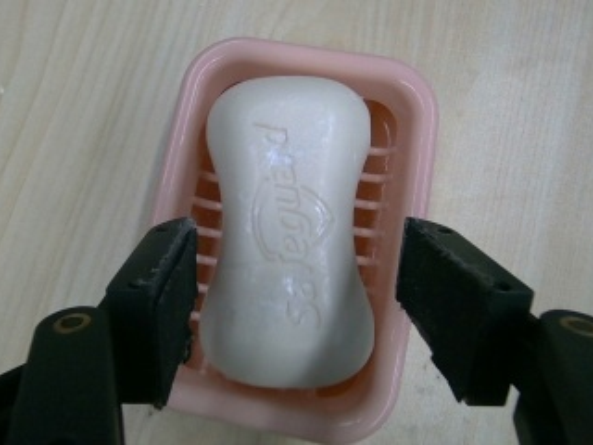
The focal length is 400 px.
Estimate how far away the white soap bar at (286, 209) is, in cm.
11.5
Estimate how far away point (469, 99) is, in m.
0.160
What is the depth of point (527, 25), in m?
0.162
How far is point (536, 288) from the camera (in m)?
0.150
